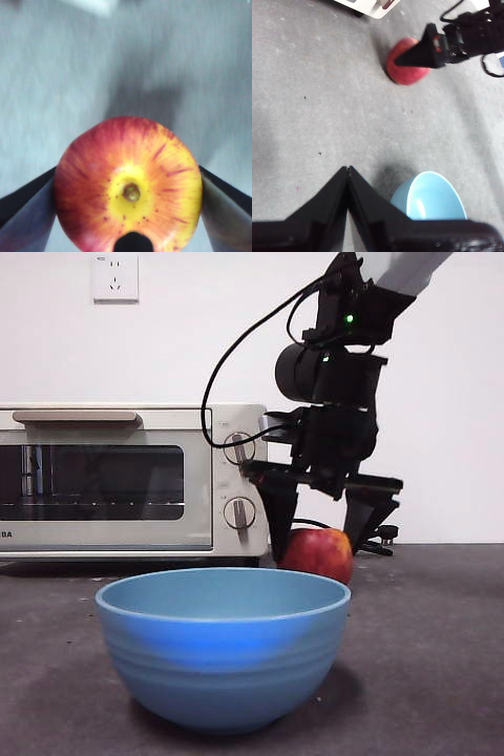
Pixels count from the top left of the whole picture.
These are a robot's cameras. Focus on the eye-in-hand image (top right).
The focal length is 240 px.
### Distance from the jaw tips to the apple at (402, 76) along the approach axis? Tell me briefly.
That'd be 12.1 inches.

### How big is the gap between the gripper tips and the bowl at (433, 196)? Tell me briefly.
Close to 10.5 inches.

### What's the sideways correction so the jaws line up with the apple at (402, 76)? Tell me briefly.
Should be 3.7 inches right.

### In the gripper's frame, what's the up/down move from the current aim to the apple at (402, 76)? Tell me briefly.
Looks like 0.2 inches up.

